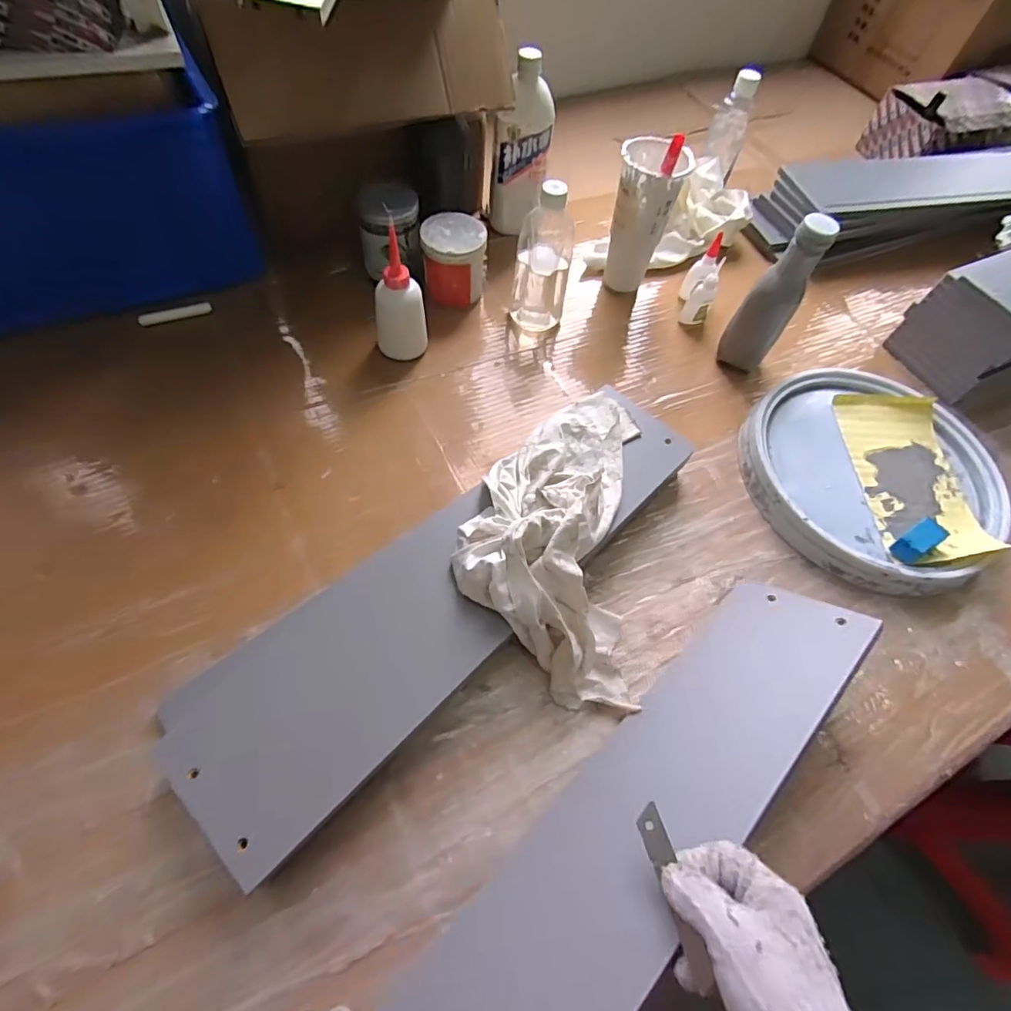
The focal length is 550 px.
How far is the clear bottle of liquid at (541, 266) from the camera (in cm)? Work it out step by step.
Edges: (554, 178), (533, 335)
Physical size ≈ 19.8 cm
Apparent size = √((554 - 533)² + (335 - 178)²) = 158 px
Distance = focal length · physical size / apparent size = 550 · 19.8 / 158 = 68.9 cm
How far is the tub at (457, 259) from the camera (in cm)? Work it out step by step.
Edges: (454, 212), (454, 307)
Physical size ≈ 12.7 cm
Apparent size = 307 - 212 = 95 px
Distance = focal length · physical size / apparent size = 550 · 12.7 / 95 = 73.5 cm
